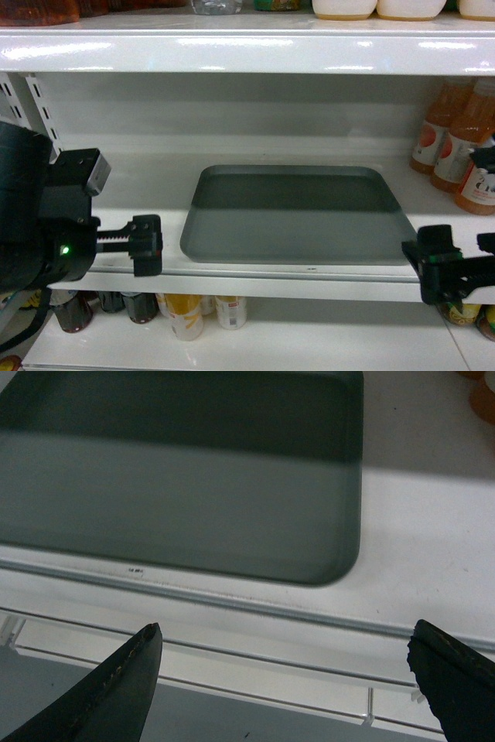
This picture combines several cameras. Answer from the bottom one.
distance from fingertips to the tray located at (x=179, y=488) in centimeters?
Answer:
About 19.1 cm.
